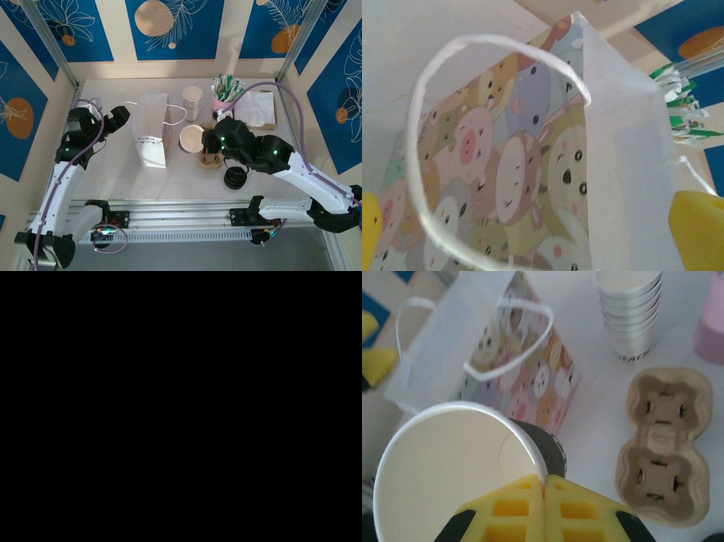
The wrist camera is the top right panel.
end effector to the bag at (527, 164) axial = 0.07 m
